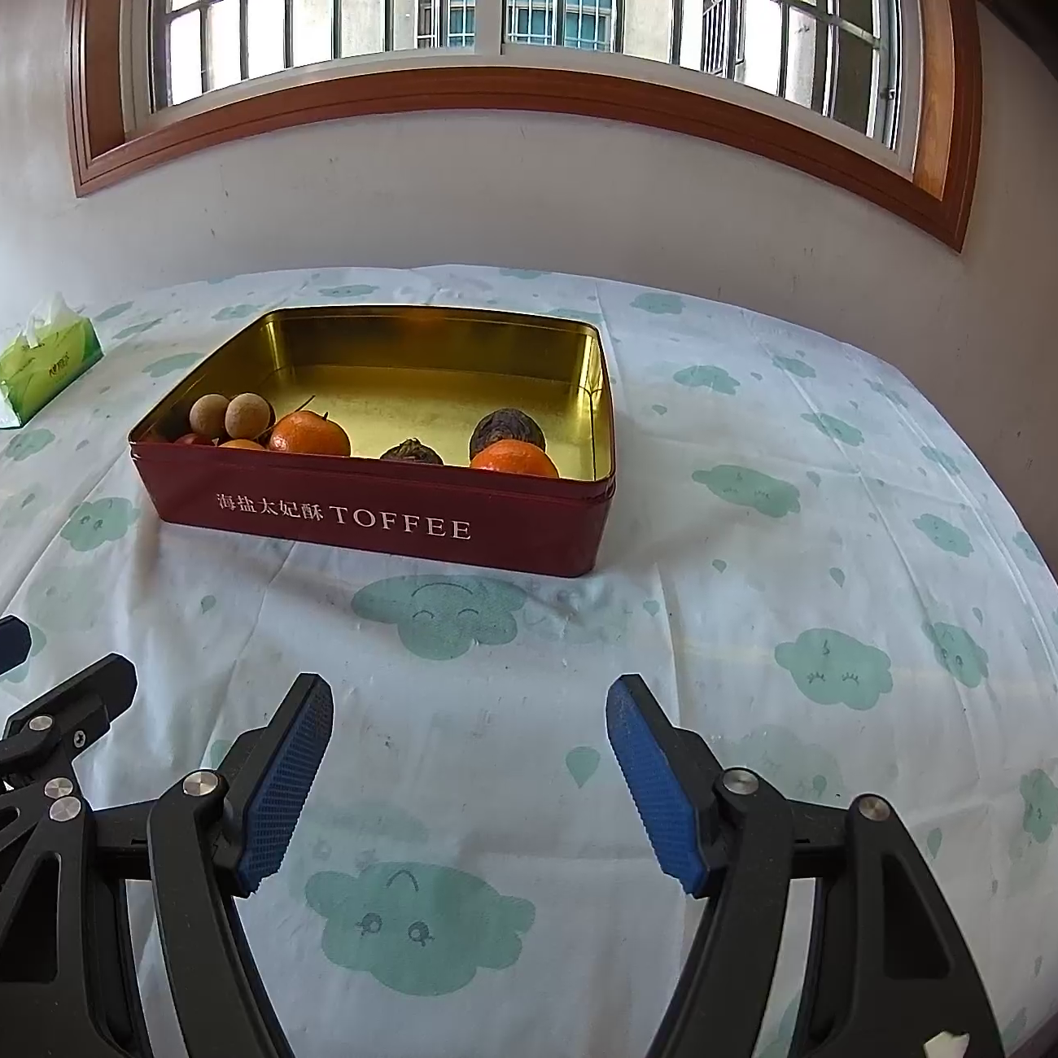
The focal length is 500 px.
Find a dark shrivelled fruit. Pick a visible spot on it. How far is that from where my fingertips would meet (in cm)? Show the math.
Where the fingertips would meet: pixel (473, 691), depth ≈ 12.9 cm
Dark shrivelled fruit: pixel (509, 424), depth ≈ 24.5 cm
Forward = object depth - fingertip depth = 24.5 - 12.9 = 11.6 cm
Right of the fingertips ≈ 1.9 cm
Down from the fingertips ≈ -10.1 cm
Distance = sqrt(forward^2 + right^2 + down^2) = sqrt(11.6^2 + 1.9^2 + (-10.1)^2) = 15.5 cm
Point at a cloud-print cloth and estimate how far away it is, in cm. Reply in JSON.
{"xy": [817, 578], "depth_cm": 21.6}
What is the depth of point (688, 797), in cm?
6.9
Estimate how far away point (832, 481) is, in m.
0.28
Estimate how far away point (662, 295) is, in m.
0.49
